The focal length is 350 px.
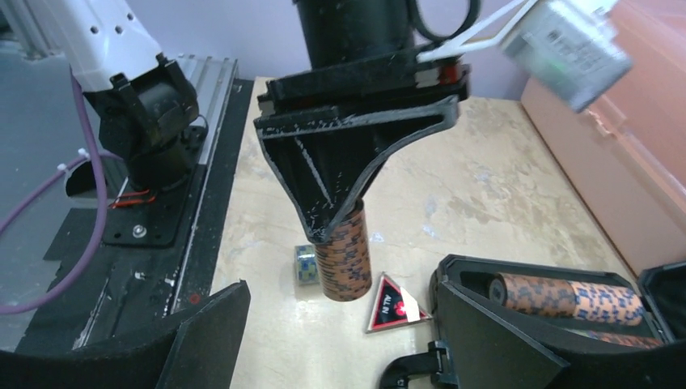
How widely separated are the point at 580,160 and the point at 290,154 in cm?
49.6

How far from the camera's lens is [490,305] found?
0.104 m

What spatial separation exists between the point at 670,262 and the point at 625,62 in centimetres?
39.4

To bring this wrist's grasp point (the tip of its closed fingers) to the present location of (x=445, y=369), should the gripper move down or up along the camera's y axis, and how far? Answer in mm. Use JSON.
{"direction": "down", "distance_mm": 106}

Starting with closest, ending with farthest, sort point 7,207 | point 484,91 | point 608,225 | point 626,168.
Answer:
point 7,207
point 626,168
point 608,225
point 484,91

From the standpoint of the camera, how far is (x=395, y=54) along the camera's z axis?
14.8cm

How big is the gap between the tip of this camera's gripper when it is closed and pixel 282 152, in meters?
0.085

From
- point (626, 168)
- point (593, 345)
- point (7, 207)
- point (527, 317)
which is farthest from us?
point (626, 168)

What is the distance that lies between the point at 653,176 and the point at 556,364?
466 millimetres

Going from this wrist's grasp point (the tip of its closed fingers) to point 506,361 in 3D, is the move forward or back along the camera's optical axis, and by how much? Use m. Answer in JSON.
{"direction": "back", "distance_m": 0.062}

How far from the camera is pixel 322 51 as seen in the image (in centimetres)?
16.9

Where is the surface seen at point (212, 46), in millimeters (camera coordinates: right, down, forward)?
(-238, -264, 607)

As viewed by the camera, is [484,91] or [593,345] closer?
[593,345]

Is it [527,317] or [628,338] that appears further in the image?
[628,338]

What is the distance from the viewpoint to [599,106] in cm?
47.5

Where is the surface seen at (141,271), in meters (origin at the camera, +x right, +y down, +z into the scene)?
(-0.211, 0.073, 0.354)

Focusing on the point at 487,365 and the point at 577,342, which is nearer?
the point at 577,342

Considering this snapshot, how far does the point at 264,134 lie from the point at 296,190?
41mm

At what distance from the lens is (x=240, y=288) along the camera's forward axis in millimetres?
131

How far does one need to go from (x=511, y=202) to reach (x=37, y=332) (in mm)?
552

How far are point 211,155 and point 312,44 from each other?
352 mm

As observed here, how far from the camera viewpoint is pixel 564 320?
327 mm

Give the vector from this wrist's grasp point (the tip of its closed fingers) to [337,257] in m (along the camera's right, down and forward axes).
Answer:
(-0.005, 0.003, 0.087)

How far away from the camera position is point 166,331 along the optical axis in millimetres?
84

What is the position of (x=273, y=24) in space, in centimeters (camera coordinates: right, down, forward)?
(-12.7, -29.0, 58.2)

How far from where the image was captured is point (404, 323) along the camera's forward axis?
35.6cm

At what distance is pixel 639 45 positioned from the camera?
44.2cm
